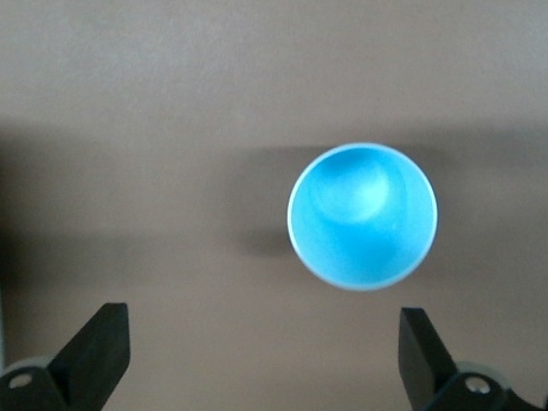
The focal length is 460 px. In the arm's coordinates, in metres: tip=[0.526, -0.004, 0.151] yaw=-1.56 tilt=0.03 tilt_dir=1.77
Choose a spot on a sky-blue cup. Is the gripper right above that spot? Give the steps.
Sky-blue cup: at (362, 209)
Where the gripper would land: (287, 224)
Error right in the picture ≈ 0.052 m
Error up in the picture ≈ 0.011 m
Picture right, in the arm's axes = (cos(yaw), sin(yaw)) = (cos(-1.56), sin(-1.56)) = (0.011, -1.000)
Picture up, in the arm's axes = (-sin(yaw), cos(yaw)) = (1.000, 0.011)
Move = error right * picture right + error up * picture up = 0.052 * (0.011, -1.000) + 0.011 * (1.000, 0.011) = (0.012, -0.052) m
Goal = tip + move = (0.526, -0.004) + (0.012, -0.052) = (0.538, -0.056) m
Length of the move = sqrt(0.012^2 + (-0.052)^2) = 0.053 m
Lined up (within 0.02 m)? 0.053 >= 0.02, so no
